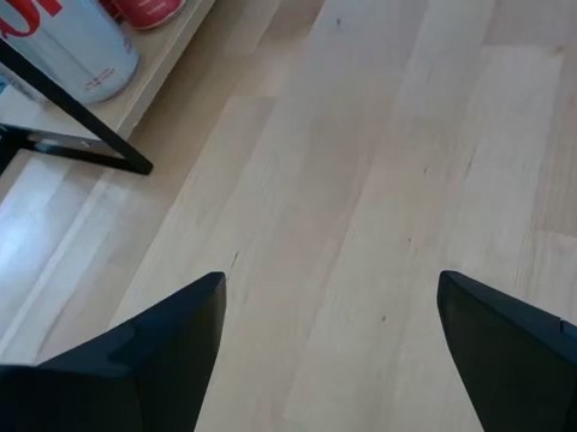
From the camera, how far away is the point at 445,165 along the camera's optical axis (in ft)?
0.76

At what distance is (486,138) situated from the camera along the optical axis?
0.23 metres

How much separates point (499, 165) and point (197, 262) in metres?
0.20

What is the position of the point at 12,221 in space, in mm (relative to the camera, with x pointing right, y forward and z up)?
(-254, 356, -5)

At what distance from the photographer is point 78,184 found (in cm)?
34.6

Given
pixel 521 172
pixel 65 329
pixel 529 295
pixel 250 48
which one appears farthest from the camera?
pixel 250 48

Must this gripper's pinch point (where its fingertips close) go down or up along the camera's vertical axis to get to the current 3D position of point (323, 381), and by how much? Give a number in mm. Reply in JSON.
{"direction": "down", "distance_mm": 65}

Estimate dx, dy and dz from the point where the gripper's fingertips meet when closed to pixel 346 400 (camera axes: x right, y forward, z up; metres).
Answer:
(0.018, 0.082, -0.072)

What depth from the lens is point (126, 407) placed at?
5.6 cm

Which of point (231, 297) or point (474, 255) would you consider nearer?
point (474, 255)

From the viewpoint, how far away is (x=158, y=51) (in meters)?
0.32

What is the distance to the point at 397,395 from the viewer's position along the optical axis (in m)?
0.18

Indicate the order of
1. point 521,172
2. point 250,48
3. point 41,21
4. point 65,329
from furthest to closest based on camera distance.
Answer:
point 250,48 > point 65,329 > point 41,21 > point 521,172

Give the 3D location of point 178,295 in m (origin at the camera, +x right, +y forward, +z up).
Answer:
(-0.025, 0.087, -0.018)

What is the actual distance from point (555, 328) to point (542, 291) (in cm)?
13.6

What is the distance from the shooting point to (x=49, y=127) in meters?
0.32

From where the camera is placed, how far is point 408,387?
18.5 cm

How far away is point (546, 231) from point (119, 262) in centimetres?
27.3

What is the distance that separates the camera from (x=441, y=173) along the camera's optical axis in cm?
23.0

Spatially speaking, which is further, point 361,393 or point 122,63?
point 122,63

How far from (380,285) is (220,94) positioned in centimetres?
21.7

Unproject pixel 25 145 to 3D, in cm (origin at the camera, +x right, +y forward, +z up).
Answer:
(-27.7, 40.9, 7.4)

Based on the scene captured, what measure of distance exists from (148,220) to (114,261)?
39mm

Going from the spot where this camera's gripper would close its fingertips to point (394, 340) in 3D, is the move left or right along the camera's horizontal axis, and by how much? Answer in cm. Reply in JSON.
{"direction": "right", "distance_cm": 4.3}

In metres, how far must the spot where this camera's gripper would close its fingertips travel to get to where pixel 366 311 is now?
0.11

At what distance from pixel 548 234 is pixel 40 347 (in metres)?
0.33
